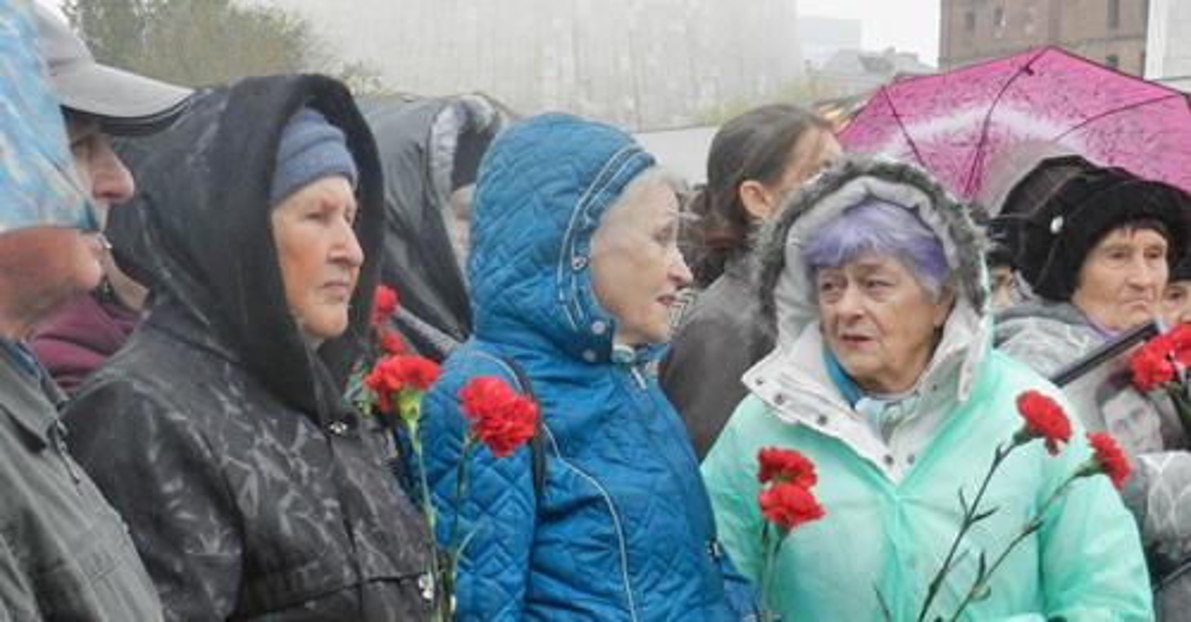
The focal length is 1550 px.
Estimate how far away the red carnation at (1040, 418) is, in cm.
236.5
